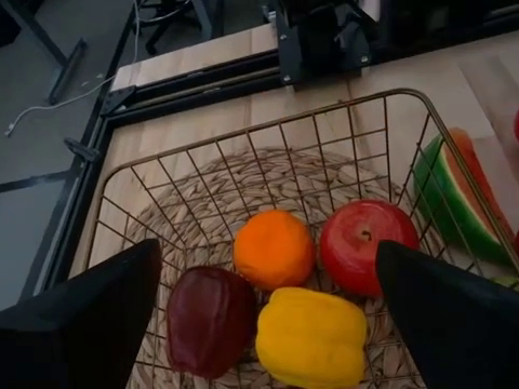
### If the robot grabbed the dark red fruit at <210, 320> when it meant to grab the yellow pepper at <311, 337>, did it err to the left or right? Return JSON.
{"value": "left"}

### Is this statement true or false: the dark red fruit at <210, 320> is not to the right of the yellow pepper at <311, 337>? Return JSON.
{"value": "true"}

